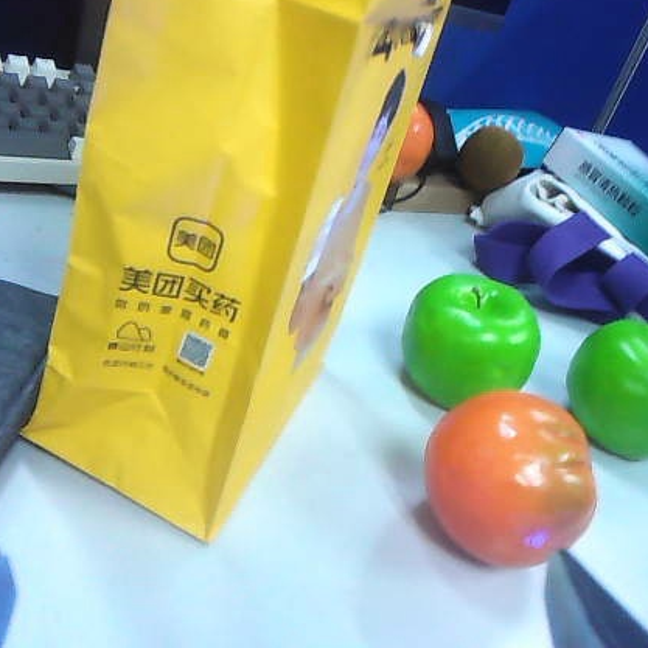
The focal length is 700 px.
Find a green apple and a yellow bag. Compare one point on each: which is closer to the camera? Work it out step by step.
Green apple: pixel (471, 328), depth: about 38.8 cm
Yellow bag: pixel (274, 27), depth: about 21.7 cm
Compare the depths: 21.7 < 38.8
Closer to the camera: yellow bag
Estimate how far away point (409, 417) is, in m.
0.404
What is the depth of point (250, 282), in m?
0.249
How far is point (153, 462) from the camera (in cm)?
29.2
